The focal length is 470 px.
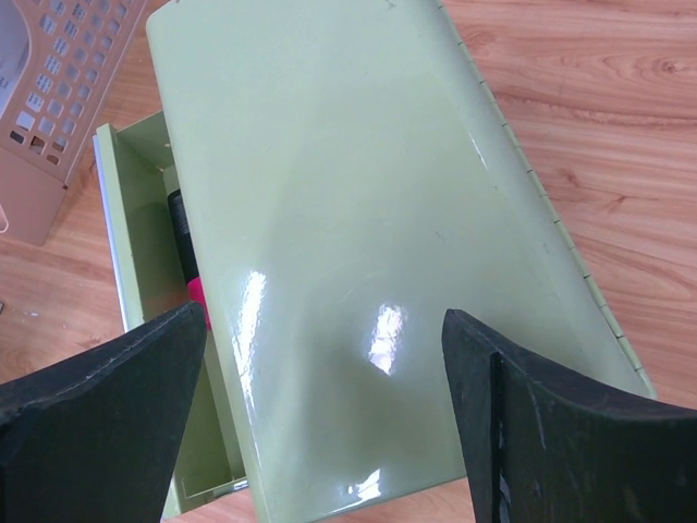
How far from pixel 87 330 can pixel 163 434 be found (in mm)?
362

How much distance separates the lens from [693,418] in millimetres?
42

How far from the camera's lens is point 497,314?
165 mm

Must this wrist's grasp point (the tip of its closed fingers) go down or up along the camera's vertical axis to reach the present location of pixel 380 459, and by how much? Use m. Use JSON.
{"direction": "down", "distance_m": 0.053}

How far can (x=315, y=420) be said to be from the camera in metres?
0.18

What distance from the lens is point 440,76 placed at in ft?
0.63

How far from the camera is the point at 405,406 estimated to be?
16.8 centimetres

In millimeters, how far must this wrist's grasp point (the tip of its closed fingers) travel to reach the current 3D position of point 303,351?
42

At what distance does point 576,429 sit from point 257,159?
18.1 centimetres

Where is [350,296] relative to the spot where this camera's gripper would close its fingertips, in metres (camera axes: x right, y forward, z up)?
(0.009, 0.035, 0.003)

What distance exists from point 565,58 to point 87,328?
0.49 m

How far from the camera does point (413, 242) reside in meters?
0.18

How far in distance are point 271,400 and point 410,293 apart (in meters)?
0.07

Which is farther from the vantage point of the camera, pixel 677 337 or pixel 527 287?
pixel 677 337

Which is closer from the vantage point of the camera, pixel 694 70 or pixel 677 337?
pixel 677 337

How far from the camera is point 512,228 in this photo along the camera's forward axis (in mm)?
170

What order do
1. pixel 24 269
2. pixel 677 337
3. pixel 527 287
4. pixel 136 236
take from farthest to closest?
1. pixel 24 269
2. pixel 677 337
3. pixel 136 236
4. pixel 527 287

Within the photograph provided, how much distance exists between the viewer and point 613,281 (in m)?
0.34

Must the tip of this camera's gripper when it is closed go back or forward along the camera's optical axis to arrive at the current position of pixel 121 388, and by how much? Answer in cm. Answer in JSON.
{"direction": "back", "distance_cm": 5.6}

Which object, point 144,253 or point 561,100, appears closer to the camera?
point 144,253

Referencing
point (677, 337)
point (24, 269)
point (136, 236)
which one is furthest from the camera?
point (24, 269)

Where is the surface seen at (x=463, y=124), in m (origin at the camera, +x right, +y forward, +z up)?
(0.045, 0.185, 0.054)

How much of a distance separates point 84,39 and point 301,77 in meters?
0.38

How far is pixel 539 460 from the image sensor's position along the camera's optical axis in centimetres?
7.5

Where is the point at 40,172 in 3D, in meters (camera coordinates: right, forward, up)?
(-0.298, 0.444, 0.086)

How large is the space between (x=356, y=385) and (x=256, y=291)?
0.06 metres

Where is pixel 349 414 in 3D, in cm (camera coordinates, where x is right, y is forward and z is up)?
(0.0, 17.4, -5.7)
